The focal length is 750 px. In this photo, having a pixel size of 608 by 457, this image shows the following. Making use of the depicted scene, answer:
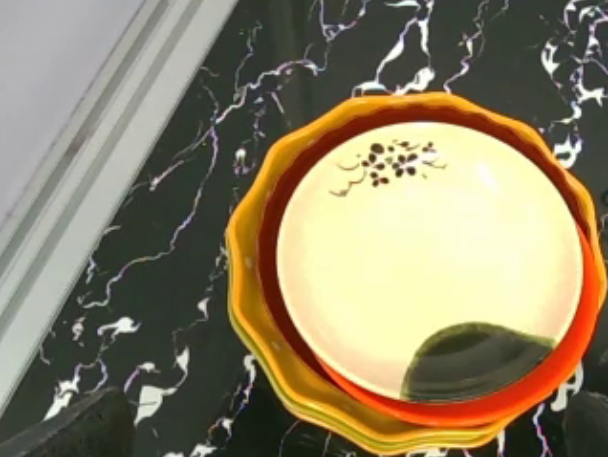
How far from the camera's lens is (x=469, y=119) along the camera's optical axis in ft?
1.35

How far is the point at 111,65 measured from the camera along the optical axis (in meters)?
0.55

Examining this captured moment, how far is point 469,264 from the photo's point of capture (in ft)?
1.23

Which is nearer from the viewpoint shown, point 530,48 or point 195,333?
point 195,333

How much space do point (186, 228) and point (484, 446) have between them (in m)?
0.22

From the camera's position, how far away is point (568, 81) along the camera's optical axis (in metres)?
0.50

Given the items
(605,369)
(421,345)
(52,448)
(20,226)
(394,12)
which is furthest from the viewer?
(394,12)

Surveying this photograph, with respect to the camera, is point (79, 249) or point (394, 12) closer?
point (79, 249)

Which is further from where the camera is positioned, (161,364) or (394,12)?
(394,12)

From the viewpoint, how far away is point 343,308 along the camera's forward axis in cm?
36.2

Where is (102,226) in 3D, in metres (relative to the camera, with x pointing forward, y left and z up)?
(0.471, 0.123, 0.000)

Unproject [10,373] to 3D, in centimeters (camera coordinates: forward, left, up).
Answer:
(43.3, 16.8, -8.4)

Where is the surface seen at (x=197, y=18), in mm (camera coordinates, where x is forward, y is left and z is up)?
(548, 73, 145)

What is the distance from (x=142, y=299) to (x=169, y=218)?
5.4cm

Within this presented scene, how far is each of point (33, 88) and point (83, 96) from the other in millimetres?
46

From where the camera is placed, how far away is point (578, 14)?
20.71 inches

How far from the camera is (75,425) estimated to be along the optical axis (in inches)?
4.76

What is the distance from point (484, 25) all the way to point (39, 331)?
35.3 centimetres

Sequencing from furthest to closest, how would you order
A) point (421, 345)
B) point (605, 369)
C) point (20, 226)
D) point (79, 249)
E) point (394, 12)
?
point (394, 12) → point (20, 226) → point (79, 249) → point (605, 369) → point (421, 345)

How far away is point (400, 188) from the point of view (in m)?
0.40

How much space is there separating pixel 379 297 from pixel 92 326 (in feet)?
0.58

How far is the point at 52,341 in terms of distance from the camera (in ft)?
1.43

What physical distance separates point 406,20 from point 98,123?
0.725ft
